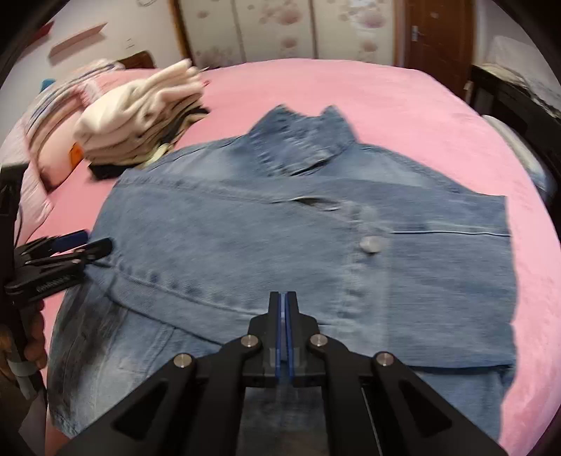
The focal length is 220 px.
Q: Give the depth of the surface at <436, 93> relative to the camera. (Unit: cm)
A: Close to 48.4 cm.
Q: Give the depth of the surface at <311, 355> relative to the camera. (Unit: cm)
A: Close to 7.3 cm.
Q: Give the depth of the surface at <443, 133> relative to the camera. (Unit: cm)
A: Close to 29.9 cm.
Q: Give the depth of the surface at <375, 411> relative to the camera. (Unit: cm)
A: Close to 5.1 cm.
Q: Give the depth of the surface at <127, 96> relative to the camera. (Unit: cm)
A: Close to 26.3 cm.
